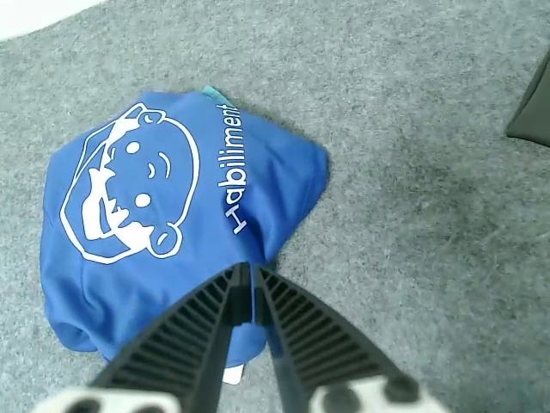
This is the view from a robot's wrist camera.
Depth estimate for the olive shirt at (533, 95), please. In cm, please.
Answer: ~29.7 centimetres
Out of the spot at pixel (186, 317) and the spot at pixel (475, 175), which is closer in?
Answer: the spot at pixel (186, 317)
From the camera's point of view, which is nearer: the spot at pixel (278, 38) or the spot at pixel (459, 83)?
Answer: the spot at pixel (459, 83)
